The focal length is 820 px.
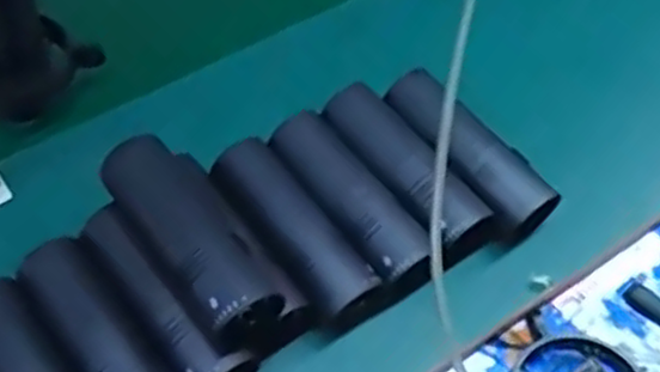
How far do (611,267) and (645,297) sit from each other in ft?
0.442

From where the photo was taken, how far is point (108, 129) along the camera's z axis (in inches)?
27.32

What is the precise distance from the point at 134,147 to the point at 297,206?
0.134m

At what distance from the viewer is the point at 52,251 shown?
586 millimetres

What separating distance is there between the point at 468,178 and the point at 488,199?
0.074 ft

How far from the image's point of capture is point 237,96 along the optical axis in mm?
786

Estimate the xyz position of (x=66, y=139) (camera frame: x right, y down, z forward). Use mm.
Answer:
(-225, -40, 691)

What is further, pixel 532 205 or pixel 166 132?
pixel 166 132

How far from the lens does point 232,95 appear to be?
782mm

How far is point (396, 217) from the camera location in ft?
2.085

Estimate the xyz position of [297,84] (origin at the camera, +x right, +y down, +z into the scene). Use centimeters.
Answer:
(-3.3, -9.9, 81.7)

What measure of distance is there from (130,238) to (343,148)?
0.631ft

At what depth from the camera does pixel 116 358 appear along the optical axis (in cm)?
54.0

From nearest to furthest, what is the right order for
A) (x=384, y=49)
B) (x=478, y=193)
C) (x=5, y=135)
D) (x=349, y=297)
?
(x=349, y=297) < (x=478, y=193) < (x=5, y=135) < (x=384, y=49)

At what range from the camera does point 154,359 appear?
545 mm

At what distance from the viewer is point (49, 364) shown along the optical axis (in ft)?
1.767

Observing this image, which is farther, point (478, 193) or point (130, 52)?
point (130, 52)

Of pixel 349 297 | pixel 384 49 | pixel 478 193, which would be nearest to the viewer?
pixel 349 297

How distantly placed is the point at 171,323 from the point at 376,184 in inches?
7.84

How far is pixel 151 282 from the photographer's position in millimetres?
568

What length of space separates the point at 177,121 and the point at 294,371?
0.274m

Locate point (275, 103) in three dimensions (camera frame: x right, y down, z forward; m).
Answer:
(-0.054, -0.080, 0.812)

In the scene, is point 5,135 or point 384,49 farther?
point 384,49
